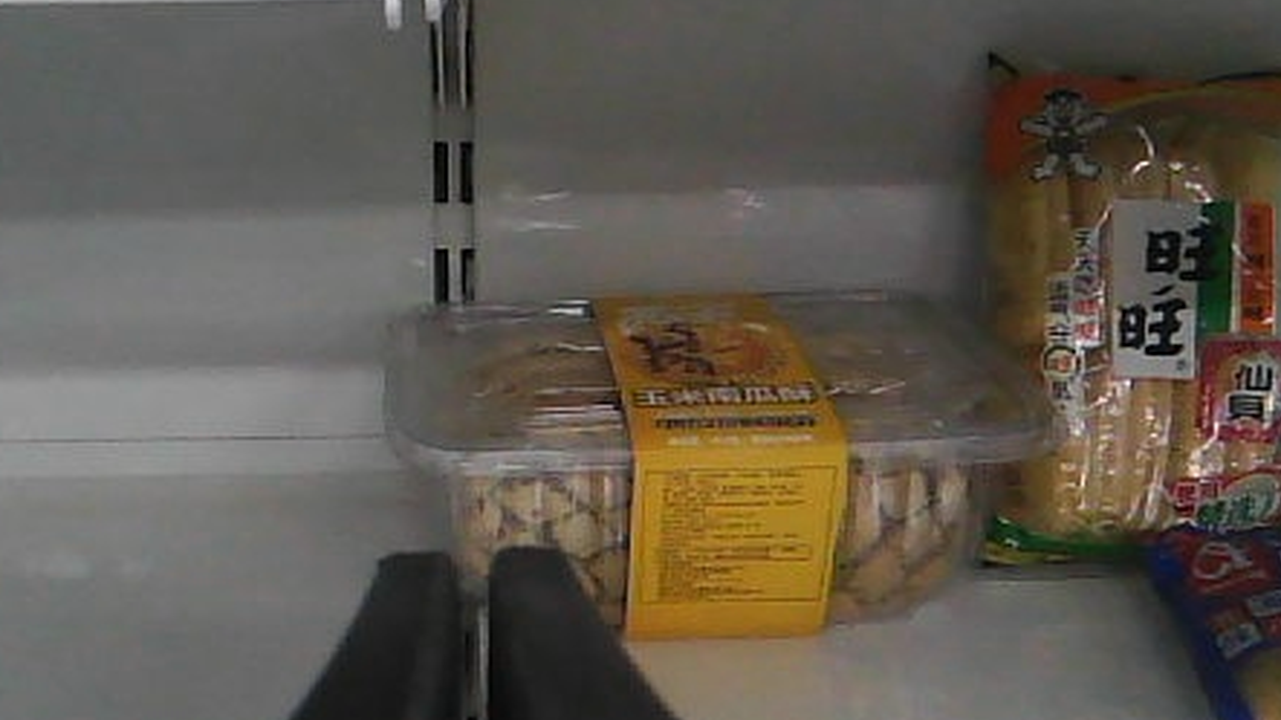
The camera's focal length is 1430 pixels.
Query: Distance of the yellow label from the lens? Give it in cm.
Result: 48.7 cm
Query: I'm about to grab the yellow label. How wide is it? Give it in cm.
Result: 7.2 cm
